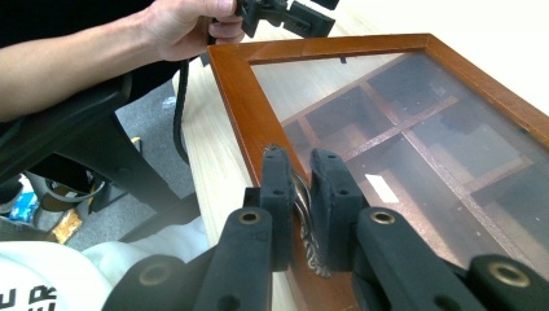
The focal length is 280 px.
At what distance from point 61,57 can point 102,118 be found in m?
0.091

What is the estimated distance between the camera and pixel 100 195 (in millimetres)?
1566

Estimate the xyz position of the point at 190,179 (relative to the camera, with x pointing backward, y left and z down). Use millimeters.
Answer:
(-1358, 400, 117)

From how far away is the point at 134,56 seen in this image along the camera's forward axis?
0.314m

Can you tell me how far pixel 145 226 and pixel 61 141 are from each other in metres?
0.234

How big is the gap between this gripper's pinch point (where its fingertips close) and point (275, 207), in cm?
3.3

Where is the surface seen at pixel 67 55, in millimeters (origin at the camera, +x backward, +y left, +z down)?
(-316, 233, -113)

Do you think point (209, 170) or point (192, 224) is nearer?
point (209, 170)

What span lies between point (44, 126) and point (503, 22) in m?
0.541

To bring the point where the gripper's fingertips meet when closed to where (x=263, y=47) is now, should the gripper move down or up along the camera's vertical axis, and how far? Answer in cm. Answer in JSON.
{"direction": "up", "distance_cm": 9.5}

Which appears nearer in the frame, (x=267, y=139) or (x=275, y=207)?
(x=275, y=207)

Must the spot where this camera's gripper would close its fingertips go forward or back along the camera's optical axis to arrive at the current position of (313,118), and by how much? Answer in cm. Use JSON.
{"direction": "forward", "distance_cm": 8.1}

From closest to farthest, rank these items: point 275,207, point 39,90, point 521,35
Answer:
point 275,207
point 521,35
point 39,90

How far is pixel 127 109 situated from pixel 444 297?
7.002ft

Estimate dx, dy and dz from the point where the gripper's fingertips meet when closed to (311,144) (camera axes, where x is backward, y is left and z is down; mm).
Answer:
(-65, -15, -13)

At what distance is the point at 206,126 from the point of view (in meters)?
0.388

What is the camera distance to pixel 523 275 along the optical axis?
2.13 inches

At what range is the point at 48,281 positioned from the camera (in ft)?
1.023

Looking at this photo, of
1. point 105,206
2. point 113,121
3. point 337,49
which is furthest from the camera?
point 105,206

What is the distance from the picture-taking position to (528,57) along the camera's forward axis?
265 mm

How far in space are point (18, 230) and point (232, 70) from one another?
2.104 meters

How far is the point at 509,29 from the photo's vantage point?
0.288 meters

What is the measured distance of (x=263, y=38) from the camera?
0.439 meters

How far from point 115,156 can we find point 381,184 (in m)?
0.424

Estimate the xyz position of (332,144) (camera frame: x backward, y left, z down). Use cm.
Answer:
(-18.1, -3.7, -0.7)

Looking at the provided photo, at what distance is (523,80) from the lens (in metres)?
0.256
